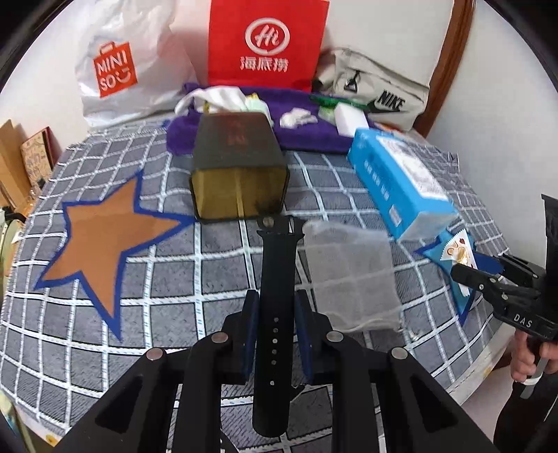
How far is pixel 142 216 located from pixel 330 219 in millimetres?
192

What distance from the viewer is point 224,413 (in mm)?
106

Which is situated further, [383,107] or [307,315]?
[383,107]

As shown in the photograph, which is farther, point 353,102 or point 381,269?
point 353,102

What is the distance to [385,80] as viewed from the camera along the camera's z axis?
352mm

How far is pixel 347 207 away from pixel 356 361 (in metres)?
0.197

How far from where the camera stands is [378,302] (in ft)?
0.556

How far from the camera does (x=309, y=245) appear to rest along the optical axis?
0.194 metres

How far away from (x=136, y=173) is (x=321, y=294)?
10.02 inches

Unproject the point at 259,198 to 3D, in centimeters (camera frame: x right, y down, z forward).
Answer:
(-1.3, -3.8, 18.4)

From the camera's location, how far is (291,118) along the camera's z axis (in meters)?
0.303

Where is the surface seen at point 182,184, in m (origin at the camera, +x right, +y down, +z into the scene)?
(-0.102, -0.064, 0.213)

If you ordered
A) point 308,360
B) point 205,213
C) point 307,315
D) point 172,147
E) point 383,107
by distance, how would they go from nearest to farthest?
point 308,360 → point 307,315 → point 205,213 → point 172,147 → point 383,107

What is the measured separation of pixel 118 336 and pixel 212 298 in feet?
0.282

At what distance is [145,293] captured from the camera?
0.143 metres

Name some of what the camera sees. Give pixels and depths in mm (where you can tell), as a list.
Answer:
- black watch strap (276, 314): 109 mm
- grey mesh pouch (349, 275)
- open black box (239, 171): 154 mm
- checked bed cover (140, 324): 129 mm

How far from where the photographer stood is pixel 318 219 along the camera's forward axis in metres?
0.214

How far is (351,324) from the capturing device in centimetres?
15.6
